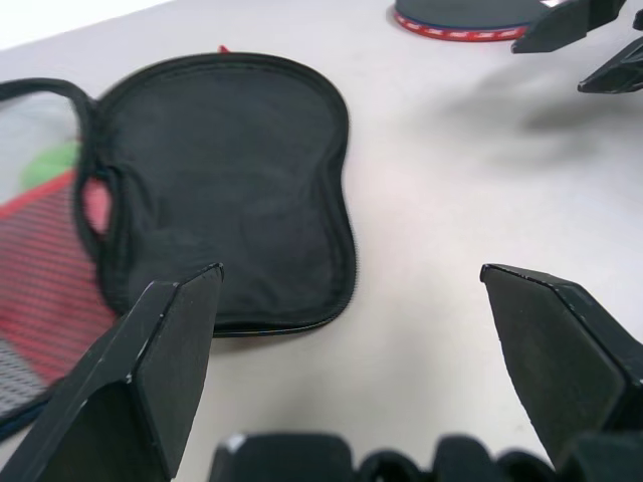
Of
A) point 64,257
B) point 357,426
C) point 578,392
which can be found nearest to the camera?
point 578,392

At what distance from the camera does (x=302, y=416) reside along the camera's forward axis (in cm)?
15.1

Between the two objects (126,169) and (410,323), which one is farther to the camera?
(126,169)

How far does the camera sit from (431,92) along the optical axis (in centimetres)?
31.2

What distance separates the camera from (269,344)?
0.172 metres

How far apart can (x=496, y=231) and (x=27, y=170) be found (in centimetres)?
29.2

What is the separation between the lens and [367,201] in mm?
231

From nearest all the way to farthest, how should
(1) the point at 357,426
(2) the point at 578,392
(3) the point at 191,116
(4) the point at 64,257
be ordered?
(2) the point at 578,392 < (1) the point at 357,426 < (4) the point at 64,257 < (3) the point at 191,116

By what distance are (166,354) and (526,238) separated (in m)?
0.194

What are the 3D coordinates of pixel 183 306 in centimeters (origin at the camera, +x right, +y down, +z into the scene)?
(-2.7, 1.2, 7.8)

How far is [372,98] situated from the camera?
1.012ft

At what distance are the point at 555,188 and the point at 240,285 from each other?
18.7cm

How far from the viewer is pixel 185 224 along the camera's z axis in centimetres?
21.1

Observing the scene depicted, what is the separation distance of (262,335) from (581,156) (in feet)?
0.742

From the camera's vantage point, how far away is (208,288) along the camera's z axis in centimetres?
9.7

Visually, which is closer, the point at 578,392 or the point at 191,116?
the point at 578,392

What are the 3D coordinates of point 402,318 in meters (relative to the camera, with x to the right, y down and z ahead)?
(0.036, 0.033, 0.179)

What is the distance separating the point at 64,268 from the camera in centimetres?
19.8

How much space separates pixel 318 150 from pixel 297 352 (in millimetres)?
138

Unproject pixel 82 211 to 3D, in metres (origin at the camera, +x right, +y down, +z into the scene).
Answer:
(-0.130, -0.018, 0.215)

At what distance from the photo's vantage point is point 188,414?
77 mm

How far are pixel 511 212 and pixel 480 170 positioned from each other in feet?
0.124

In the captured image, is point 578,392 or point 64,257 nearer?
point 578,392
